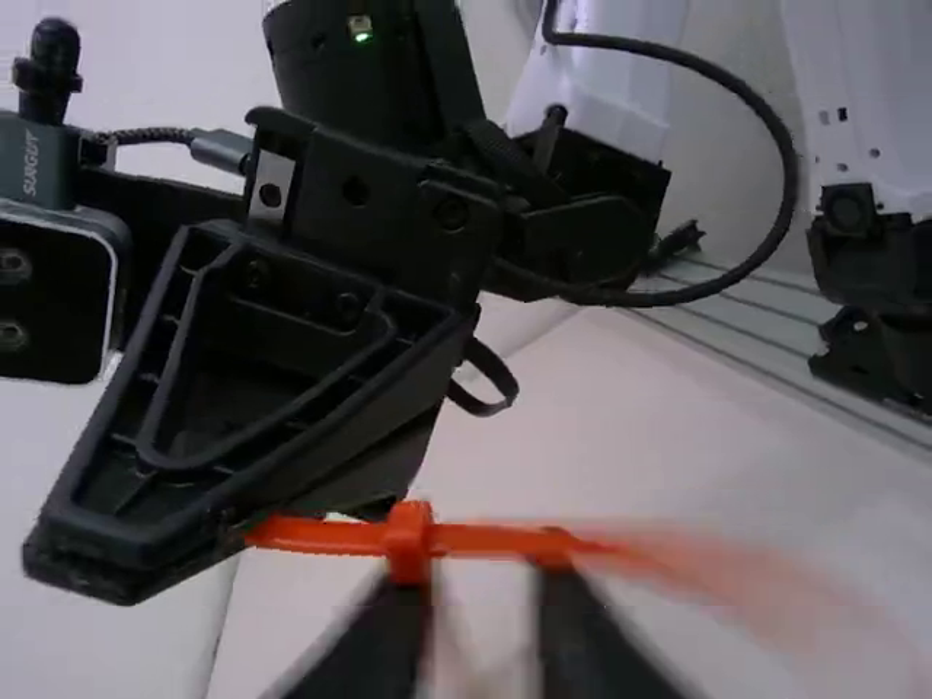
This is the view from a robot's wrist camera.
Prompt: What's the approach-axis offset to the strap located at <490, 364> from the fingertips (cm)?
Response: 8.8 cm ahead.

Prompt: Is the robot's tool lined up with the strap located at <490, 364>, allowing 2 cm of error? True or false?
Response: True

